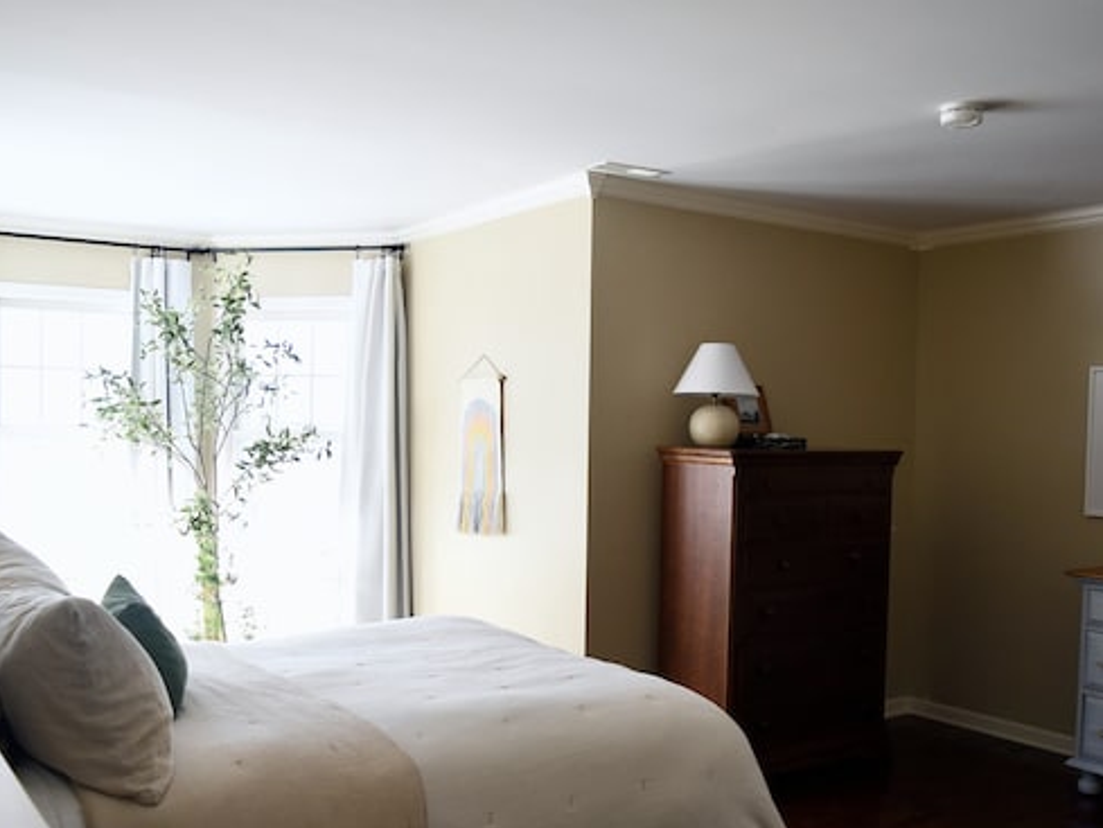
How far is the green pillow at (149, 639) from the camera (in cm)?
249.8
